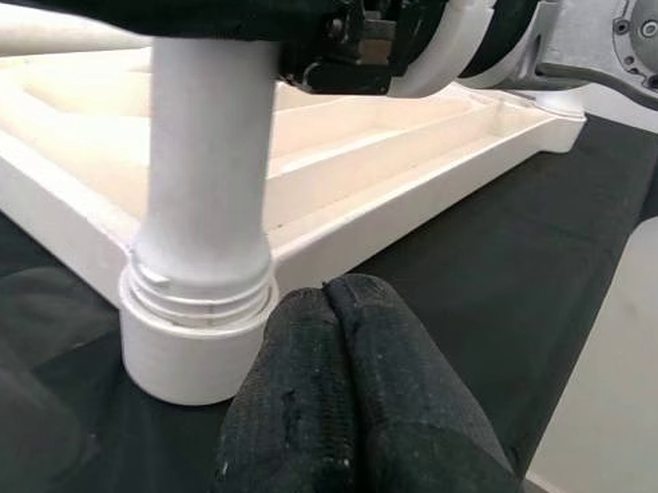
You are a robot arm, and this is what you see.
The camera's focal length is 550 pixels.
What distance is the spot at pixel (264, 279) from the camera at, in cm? It's 16.8 centimeters away.
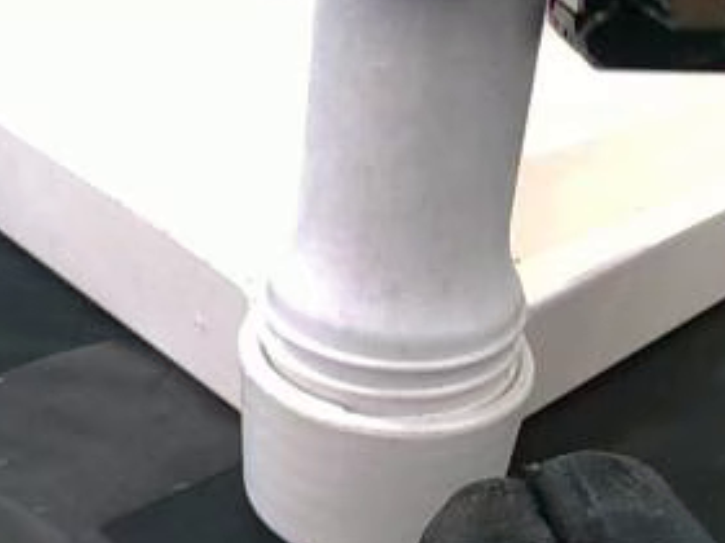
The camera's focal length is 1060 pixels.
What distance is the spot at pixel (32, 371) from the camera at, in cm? It's 22.4 centimeters away.
